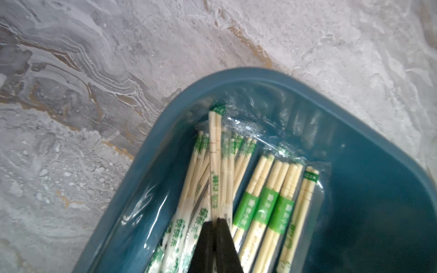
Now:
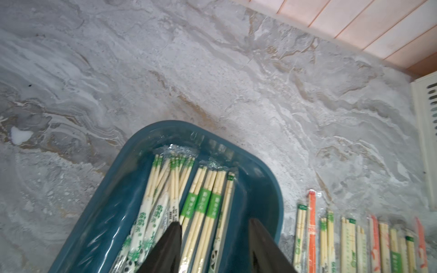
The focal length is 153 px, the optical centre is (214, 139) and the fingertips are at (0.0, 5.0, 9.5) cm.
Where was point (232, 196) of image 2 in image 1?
[312, 204]
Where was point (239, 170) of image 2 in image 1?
[332, 167]
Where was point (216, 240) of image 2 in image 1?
[283, 265]
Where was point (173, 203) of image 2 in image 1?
[226, 209]
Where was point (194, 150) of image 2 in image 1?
[256, 128]
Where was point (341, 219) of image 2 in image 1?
out of view
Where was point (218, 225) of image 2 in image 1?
[287, 244]
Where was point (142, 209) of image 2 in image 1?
[179, 213]
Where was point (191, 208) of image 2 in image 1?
[248, 217]
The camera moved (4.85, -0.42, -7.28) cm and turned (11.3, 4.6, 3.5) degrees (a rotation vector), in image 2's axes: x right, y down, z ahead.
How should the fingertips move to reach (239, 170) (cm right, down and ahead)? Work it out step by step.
In image 1: (332, 167)
Lens distortion: small
With the camera's turn undone = (332, 167) rotated by (-11.3, -4.6, -3.5) degrees = (321, 190)
Disparity in x = 321 - 239 = 82 px
Pixels from centre = 321 - 214 = 107 px
Depth = (focal length * move right - pixels from centre * move ahead) / disparity = (153 * 4.85 - 107 * (-7.28)) / 82 = (742.05 - (-778.96)) / 82 = 1521.01 / 82 = 18.5 cm
Right of the camera ≈ 3.0 cm
Down from the camera ≈ 3.5 cm
Offset = (right, down, depth) - fingertips = (3.0, 3.5, 18.5) - (0.0, 5.0, 9.5) = (3.0, -1.5, 9.0) cm
Between the fingers? no
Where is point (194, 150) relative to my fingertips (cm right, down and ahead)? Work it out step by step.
In image 1: (256, 128)
Lens distortion: small
With the camera's turn undone = (256, 128) rotated by (-11.3, -4.6, -3.5) degrees = (243, 156)
Disparity in x = 243 - 194 = 49 px
Pixels from centre = 243 - 214 = 29 px
Depth = (focal length * move right - pixels from centre * move ahead) / disparity = (153 * 4.85 - 29 * (-7.28)) / 49 = (742.05 - (-211.12)) / 49 = 953.17 / 49 = 19.5 cm
Right of the camera = (x - centre x) * depth / focal length = (194 - 214) * 19.5 / 153 = -2.5 cm
Down from the camera = (y - centre y) * depth / focal length = (150 - 139) * 19.5 / 153 = 1.4 cm
Offset = (right, down, depth) - fingertips = (-2.5, 1.4, 19.5) - (0.0, 5.0, 9.5) = (-2.5, -3.6, 10.0) cm
Between the fingers? no
